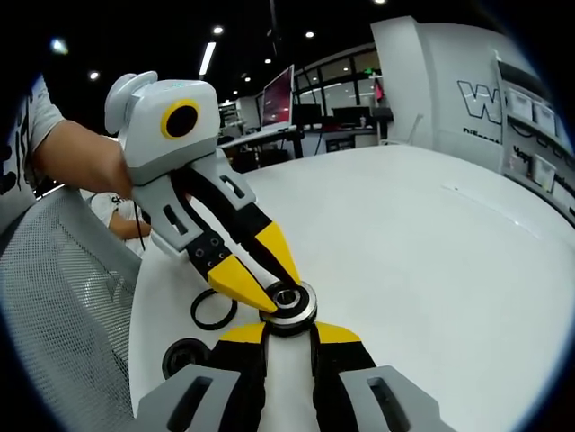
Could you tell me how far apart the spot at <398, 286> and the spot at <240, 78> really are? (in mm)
Looks like 4585 mm.
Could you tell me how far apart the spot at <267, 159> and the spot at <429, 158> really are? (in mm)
Looks like 2218 mm.
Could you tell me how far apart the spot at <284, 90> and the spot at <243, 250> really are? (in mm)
Looks like 607 mm.
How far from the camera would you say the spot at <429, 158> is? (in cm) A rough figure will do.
The depth is 54 cm.
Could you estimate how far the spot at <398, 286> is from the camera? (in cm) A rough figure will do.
The depth is 14 cm.
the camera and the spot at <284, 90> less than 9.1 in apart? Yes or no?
no
